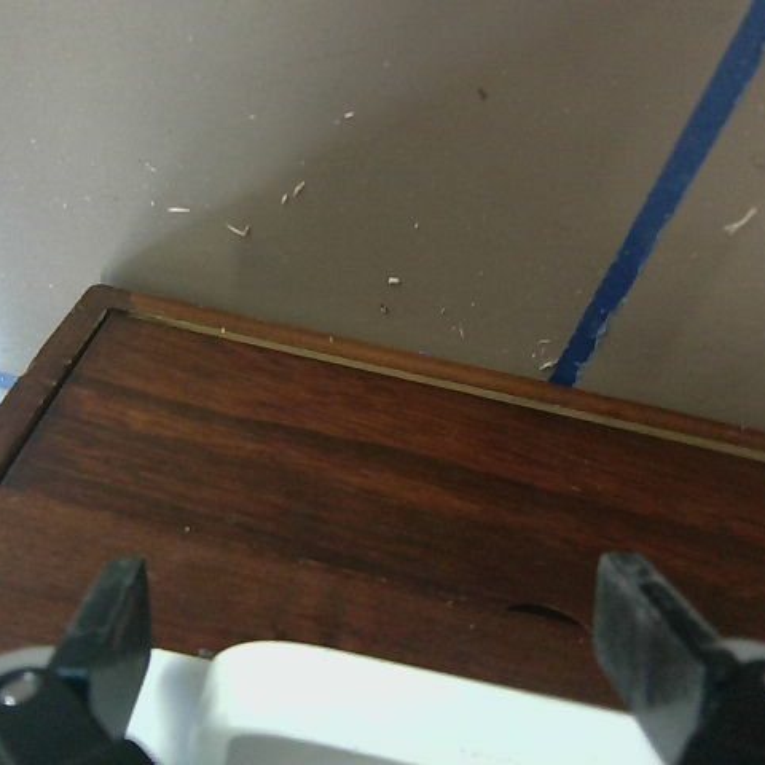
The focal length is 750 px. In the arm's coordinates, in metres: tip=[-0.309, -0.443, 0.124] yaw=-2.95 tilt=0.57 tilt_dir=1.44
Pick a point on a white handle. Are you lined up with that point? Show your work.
White handle: at (407, 702)
Where the gripper would land: (431, 242)
Offset right in the image: about 0.011 m (measured parallel to the ground, though from here the point appears left of the landing spot)
Offset up in the image: about -0.022 m
Image right, in the arm's axes = (cos(yaw), sin(yaw)) = (cos(-2.95), sin(-2.95)) = (-0.982, -0.190)
Image up, in the arm's axes = (-sin(yaw), cos(yaw)) = (0.190, -0.982)
Move = offset right * image right + offset up * image up = 0.011 * (-0.982, -0.190) + (-0.022) * (0.190, -0.982) = (-0.015, 0.020) m
New position = tip + move = (-0.309, -0.443) + (-0.015, 0.020) = (-0.324, -0.423) m
Length of the move = sqrt((-0.015)^2 + 0.020^2) = 0.025 m
Lined up (within 0.02 m)? 0.025 >= 0.02, so no
